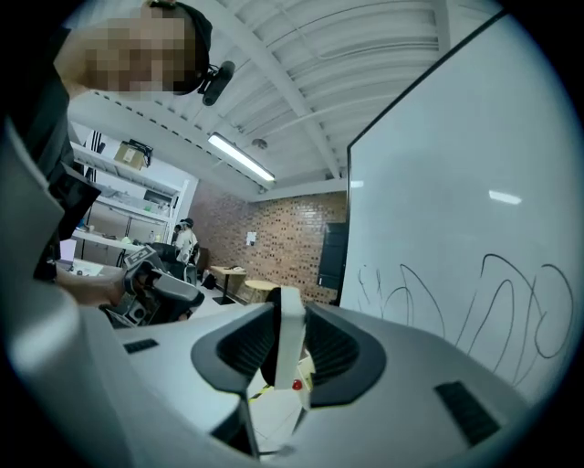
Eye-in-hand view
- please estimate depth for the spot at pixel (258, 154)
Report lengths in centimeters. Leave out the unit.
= 222
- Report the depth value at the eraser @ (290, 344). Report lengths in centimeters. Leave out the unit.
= 10
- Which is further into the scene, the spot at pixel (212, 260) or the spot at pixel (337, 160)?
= spot at pixel (212, 260)
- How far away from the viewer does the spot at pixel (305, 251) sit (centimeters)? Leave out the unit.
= 231
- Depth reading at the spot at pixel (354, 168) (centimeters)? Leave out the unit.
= 41
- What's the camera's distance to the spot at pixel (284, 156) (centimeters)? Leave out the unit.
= 223
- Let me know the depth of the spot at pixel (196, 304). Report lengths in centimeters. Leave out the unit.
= 18
